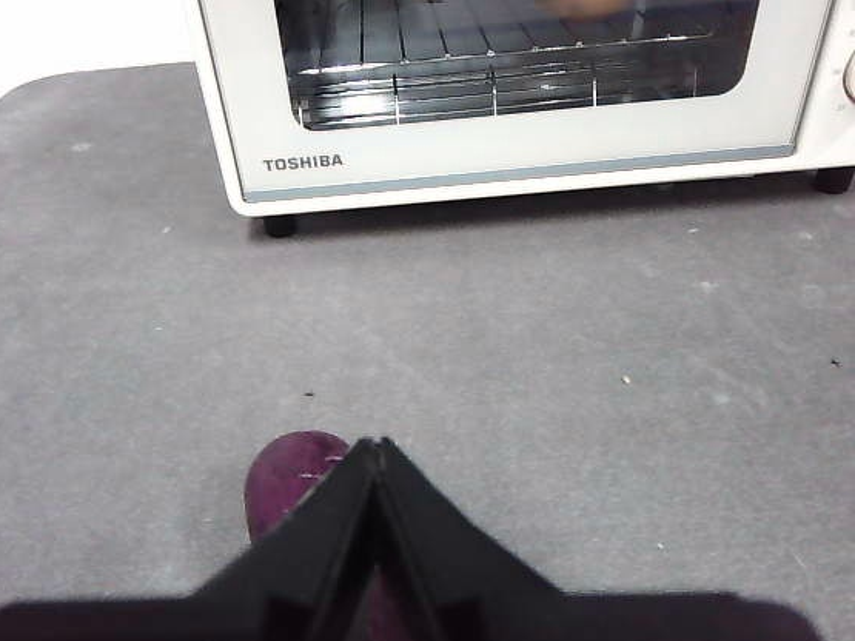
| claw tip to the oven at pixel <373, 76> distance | 10.5 in |
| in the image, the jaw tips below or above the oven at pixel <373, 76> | below |
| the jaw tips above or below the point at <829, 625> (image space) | above |
